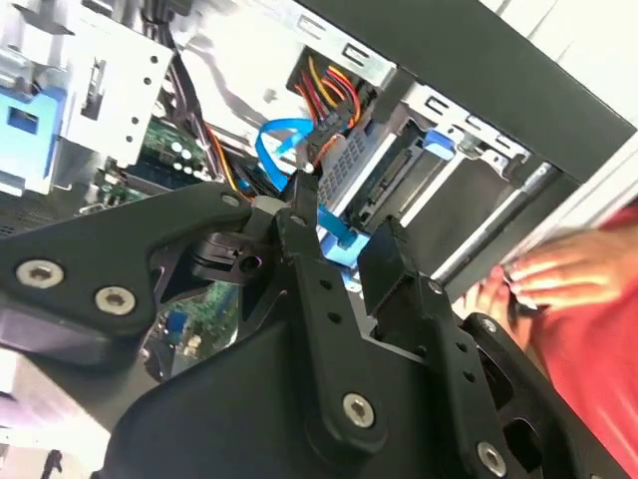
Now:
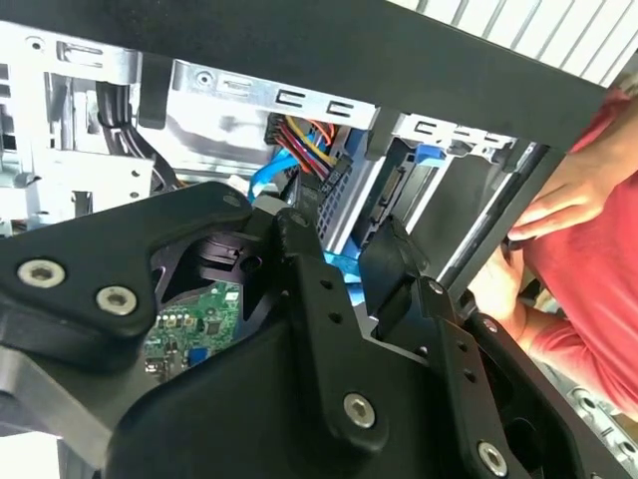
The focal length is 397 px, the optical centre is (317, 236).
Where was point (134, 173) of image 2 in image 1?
[153, 58]
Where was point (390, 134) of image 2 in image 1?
[399, 101]
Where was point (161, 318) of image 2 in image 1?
hidden
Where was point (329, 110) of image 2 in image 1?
[344, 52]
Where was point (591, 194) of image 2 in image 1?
[612, 276]
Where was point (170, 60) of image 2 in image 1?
out of view
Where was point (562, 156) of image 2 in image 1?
[575, 187]
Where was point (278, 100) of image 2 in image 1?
[299, 25]
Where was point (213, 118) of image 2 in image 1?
[257, 85]
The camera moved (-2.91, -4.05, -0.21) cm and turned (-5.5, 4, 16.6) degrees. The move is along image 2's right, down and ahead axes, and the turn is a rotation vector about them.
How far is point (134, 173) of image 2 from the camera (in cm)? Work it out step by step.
Same point in image 1: (153, 58)
Lens distortion: small
Without the rotation = (153, 58) rotated by (5.5, -4, -16.6) degrees = (57, 67)
Shift in y = 67 - 173 = -106 px
Pixels from centre = 67 - 236 = -169 px
Depth = (focal length · move down - pixels from centre · move ahead) / shift = (397 · (-4.05) - (-169) · (-0.21)) / (-106) = (-1607.85 - 35.49) / (-106) = -1643.34 / (-106) = 15.5 cm
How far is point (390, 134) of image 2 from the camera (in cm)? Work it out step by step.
Same point in image 1: (399, 101)
Lens distortion: small
Without the rotation = (399, 101) rotated by (5.5, -4, -16.6) degrees = (325, 44)
Shift in y = 44 - 134 = -90 px
Pixels from centre = 44 - 236 = -192 px
Depth = (focal length · move down - pixels from centre · move ahead) / shift = (397 · (-4.05) - (-192) · (-0.21)) / (-90) = (-1607.85 - 40.32) / (-90) = -1648.17 / (-90) = 18.3 cm
